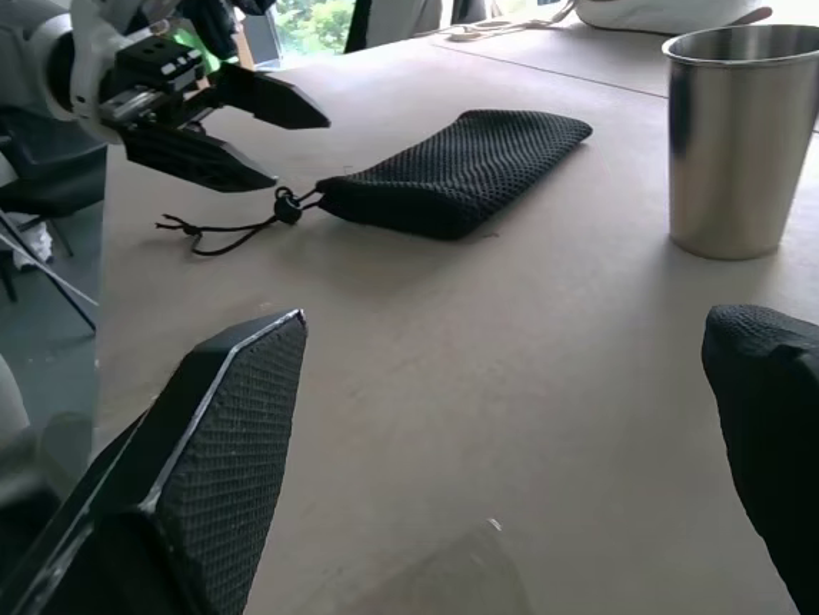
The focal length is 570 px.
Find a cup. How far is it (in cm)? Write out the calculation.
Pixel: (732, 176)
Endpoints: (750, 25), (759, 255)
Size in pixels = sqrt((759 - 750)**2 + (255 - 25)**2) = 230 px
Actual size ~ 9.9 cm
Distance = focal length * actual size / size in pixels = 570 * 9.9 / 230 = 24.5 cm
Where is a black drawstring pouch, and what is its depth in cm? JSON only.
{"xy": [446, 183], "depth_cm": 31.4}
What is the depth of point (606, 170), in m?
0.340
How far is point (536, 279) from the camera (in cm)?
25.2
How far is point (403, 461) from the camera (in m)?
0.178
